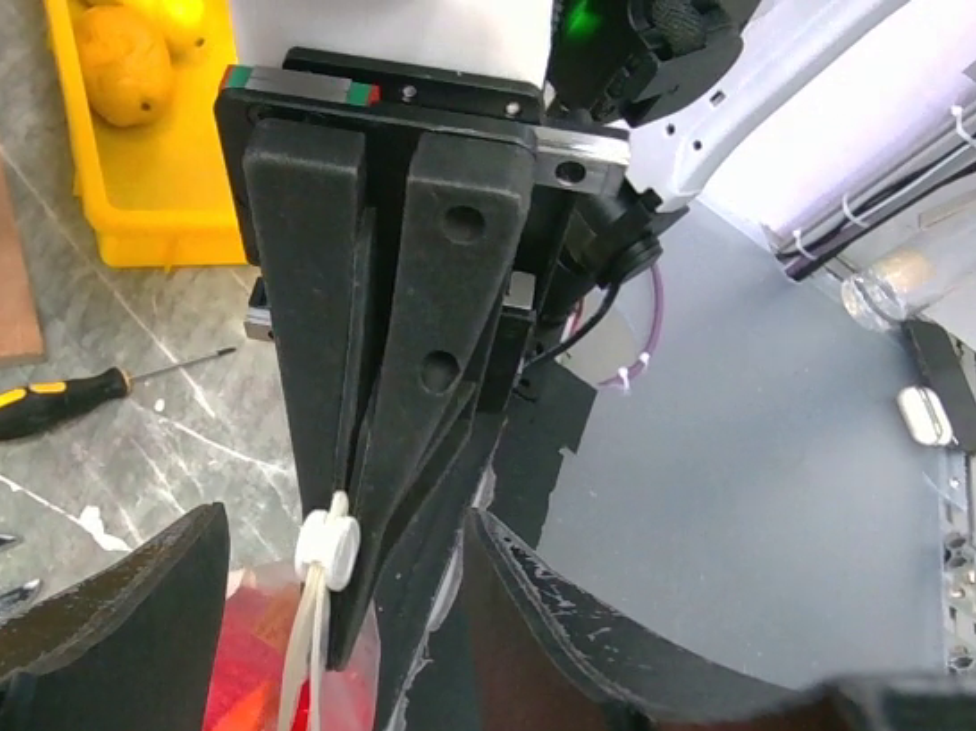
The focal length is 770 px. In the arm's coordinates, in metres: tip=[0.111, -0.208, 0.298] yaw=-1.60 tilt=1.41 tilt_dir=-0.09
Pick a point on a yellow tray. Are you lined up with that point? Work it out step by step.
Yellow tray: pixel (149, 170)
Spot straight below the gripper: (313, 556)
Error right in the picture: about -0.053 m
Error up in the picture: about 0.351 m
Picture right, in the arm's axes = (cos(yaw), sin(yaw)) = (cos(-1.60), sin(-1.60)) = (-0.029, -1.000)
Picture up, in the arm's axes = (-sin(yaw), cos(yaw)) = (1.000, -0.029)
Move = error right * picture right + error up * picture up = -0.053 * (-0.029, -1.000) + 0.351 * (1.000, -0.029) = (0.353, 0.043) m
Goal = tip + move = (0.111, -0.208) + (0.353, 0.043) = (0.464, -0.165) m
Distance to move = sqrt(0.353^2 + 0.043^2) = 0.356 m
Lined up (within 0.02 m)? 0.356 >= 0.02, so no
